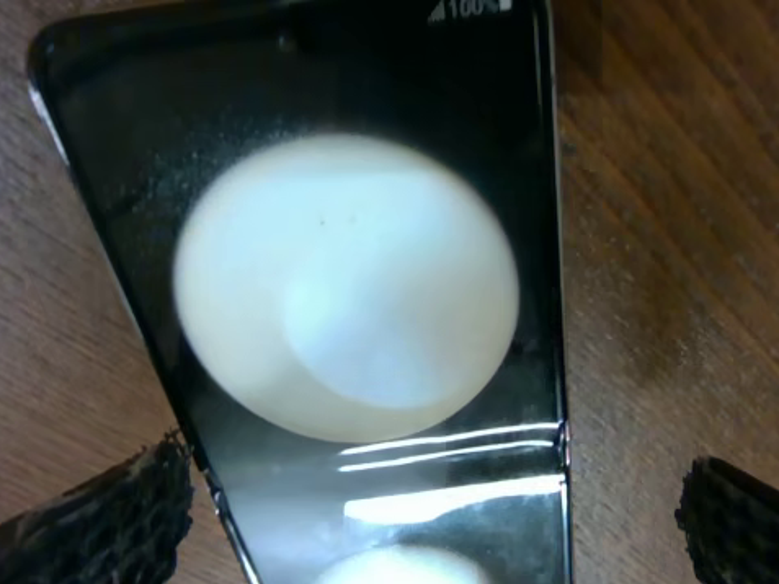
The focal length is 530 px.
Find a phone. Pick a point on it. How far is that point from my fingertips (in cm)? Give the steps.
Where the fingertips would meet: at (441, 481), depth ~ 9.5 cm
Phone: at (178, 84), depth ~ 7.6 cm
Forward = object depth - fingertip depth = 7.6 - 9.5 = -1.9 cm
Right of the fingertips ~ -3.8 cm
Down from the fingertips ~ -6.4 cm
Distance = sqrt(forward**2 + right**2 + down**2) = sqrt((-1.9)**2 + (-3.8)**2 + (-6.4)**2) = 7.7 cm
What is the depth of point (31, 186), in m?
0.088
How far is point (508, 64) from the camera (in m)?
0.077
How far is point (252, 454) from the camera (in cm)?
10.4
